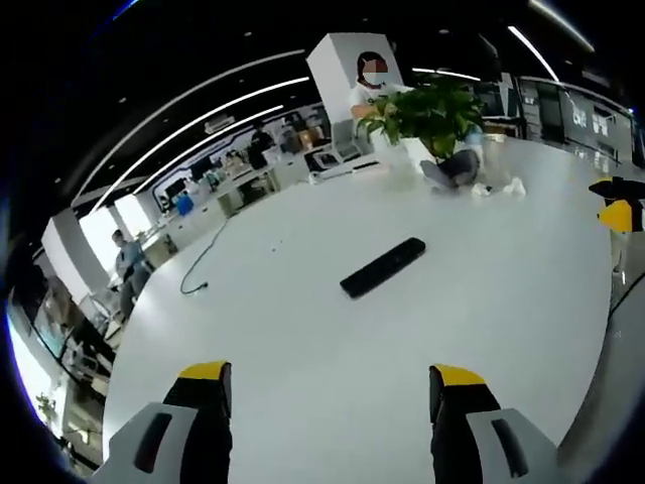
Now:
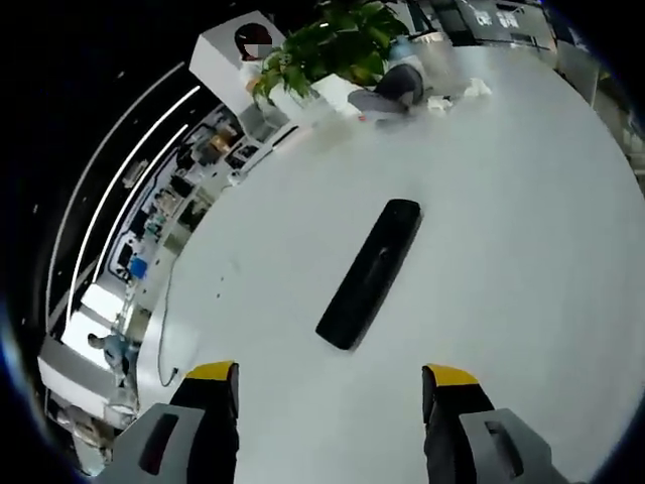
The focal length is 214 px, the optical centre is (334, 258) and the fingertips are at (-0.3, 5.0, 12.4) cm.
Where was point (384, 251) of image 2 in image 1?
[396, 260]
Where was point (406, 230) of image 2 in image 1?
[412, 256]
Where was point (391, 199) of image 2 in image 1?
[413, 237]
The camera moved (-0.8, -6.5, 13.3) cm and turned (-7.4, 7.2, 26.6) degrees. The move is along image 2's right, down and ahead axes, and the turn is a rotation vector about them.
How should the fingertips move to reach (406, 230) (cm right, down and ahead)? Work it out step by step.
Same point in image 1: (412, 256)
Lens distortion: small
Corrected for the turn = (412, 256) rotated by (7.4, -7.2, -26.6) degrees = (370, 201)
Parallax in x = 370 − 406 = -36 px
Pixels from centre = 370 − 334 = 36 px
Depth = (focal length × move right − pixels from centre × move ahead) ÷ parallax = (214 × (-0.8) − 36 × 13.3) ÷ (-36) = (-171.2 − 478.8) ÷ (-36) = -650 ÷ (-36) = 18.1 cm
Right of the camera ≈ 6.4 cm
Down from the camera ≈ -2.5 cm
Offset = (right, down, depth) − fingertips = (6.4, -2.5, 18.1) − (-0.3, 5.0, 12.4) = (6.7, -7.5, 5.7) cm
Between the fingers? no
